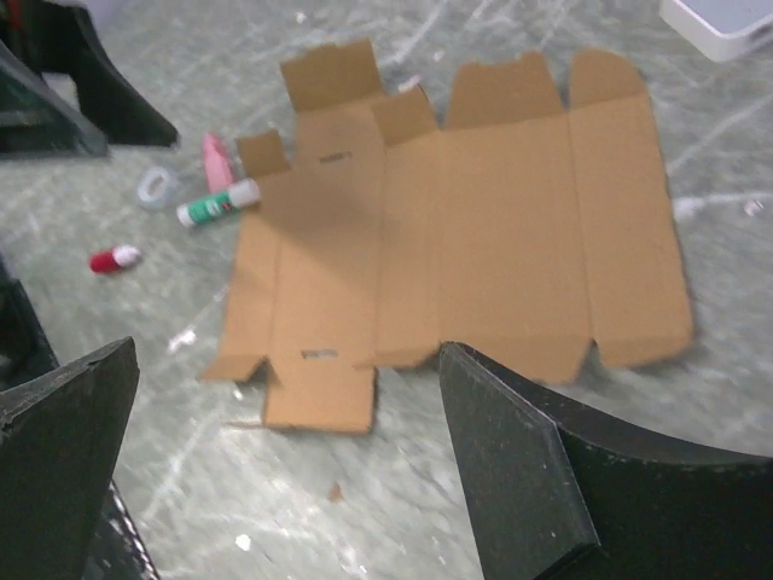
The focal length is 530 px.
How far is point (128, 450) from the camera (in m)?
0.448
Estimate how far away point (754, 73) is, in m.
0.329
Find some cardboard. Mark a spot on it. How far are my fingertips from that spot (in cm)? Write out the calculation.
Where the fingertips would meet: at (288, 353), depth ≈ 14.9 cm
Cardboard: at (475, 230), depth ≈ 37.6 cm
Ahead = object depth − fingertip depth = 37.6 − 14.9 = 22.7 cm
Right of the fingertips ≈ 12.5 cm
Down from the fingertips ≈ -6.0 cm
Total distance = √(ahead² + right² + down²) = √(22.7² + 12.5² + (-6.0)²) = 26.6 cm
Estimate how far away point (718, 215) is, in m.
0.309
